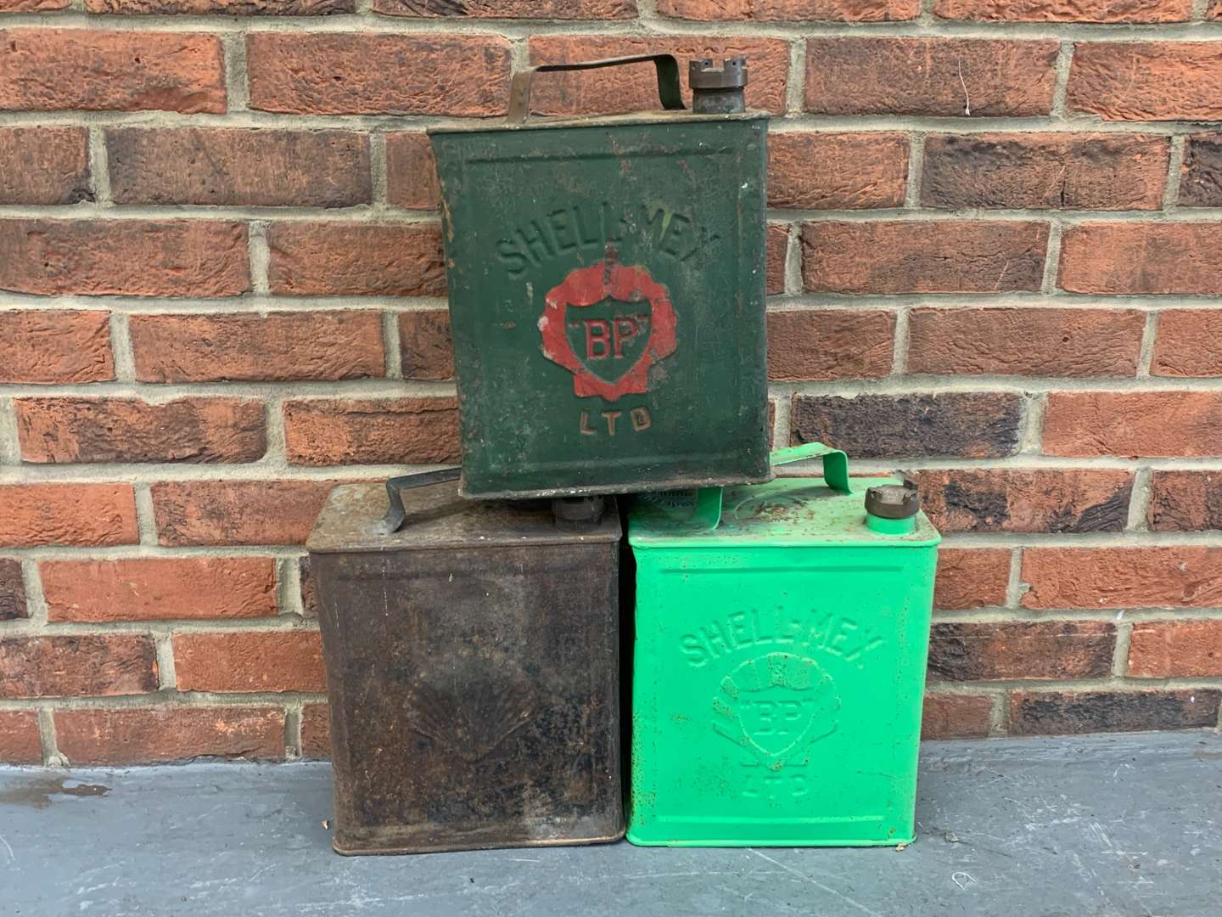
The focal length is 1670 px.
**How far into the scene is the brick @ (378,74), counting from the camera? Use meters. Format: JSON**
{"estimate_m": 1.35}

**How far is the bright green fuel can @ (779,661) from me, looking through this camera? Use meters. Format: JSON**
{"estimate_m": 1.35}

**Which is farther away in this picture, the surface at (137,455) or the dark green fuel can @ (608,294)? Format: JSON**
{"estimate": "surface at (137,455)"}

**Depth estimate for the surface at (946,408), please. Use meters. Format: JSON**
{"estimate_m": 1.45}

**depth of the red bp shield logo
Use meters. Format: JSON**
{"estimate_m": 1.25}

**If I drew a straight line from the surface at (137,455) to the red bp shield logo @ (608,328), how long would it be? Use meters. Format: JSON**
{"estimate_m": 0.45}

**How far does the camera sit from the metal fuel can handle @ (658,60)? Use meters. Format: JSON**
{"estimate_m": 1.28}

